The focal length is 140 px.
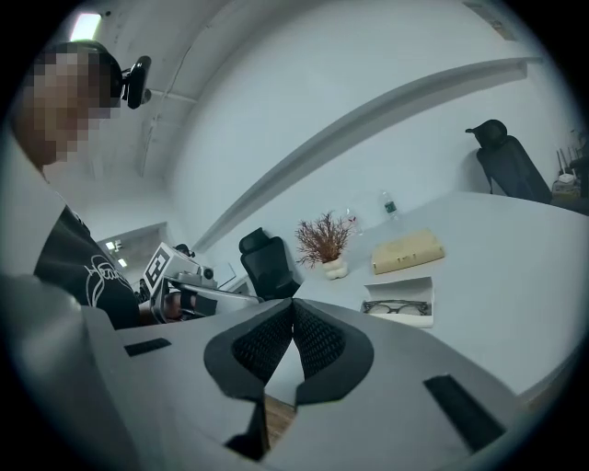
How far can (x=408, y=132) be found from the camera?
0.63 metres

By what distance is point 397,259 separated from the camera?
36.1 cm

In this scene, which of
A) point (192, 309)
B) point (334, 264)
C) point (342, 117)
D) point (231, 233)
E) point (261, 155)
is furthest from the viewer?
point (231, 233)

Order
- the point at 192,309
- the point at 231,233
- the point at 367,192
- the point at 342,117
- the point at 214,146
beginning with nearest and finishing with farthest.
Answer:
the point at 192,309, the point at 342,117, the point at 367,192, the point at 214,146, the point at 231,233

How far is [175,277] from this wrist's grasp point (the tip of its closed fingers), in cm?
16.0

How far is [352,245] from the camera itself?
2.671 ft

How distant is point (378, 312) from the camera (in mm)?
255

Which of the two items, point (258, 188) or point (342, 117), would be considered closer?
point (342, 117)

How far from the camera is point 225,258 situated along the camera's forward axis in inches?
71.68

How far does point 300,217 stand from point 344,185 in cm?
42.8

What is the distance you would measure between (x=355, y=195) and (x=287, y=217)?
0.58 m

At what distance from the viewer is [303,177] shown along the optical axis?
1034mm

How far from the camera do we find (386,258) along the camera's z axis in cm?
39.3

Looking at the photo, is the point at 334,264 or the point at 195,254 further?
the point at 195,254

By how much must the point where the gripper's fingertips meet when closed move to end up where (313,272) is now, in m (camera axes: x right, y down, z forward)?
(0.106, 0.159, 0.609)

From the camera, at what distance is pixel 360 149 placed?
806mm

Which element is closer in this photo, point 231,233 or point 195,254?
point 231,233

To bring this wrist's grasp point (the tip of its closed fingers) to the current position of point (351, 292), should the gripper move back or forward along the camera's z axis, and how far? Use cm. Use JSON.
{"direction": "forward", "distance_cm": 29.6}

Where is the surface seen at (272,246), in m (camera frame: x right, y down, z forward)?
(-0.200, 0.123, 1.267)

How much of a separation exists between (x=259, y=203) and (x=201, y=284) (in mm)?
1174

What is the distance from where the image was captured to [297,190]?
108.6 centimetres

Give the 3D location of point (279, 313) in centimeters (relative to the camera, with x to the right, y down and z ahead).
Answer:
(-1.0, 5.5, 8.6)

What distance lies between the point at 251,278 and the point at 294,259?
1.607 ft

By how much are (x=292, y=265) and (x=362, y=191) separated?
885 mm

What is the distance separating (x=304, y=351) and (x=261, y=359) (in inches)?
1.32

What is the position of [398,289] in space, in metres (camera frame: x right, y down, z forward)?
(0.238, 0.130, 0.264)

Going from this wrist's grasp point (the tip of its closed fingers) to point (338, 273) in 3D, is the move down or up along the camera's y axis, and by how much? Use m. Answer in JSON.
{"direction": "down", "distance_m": 0.106}
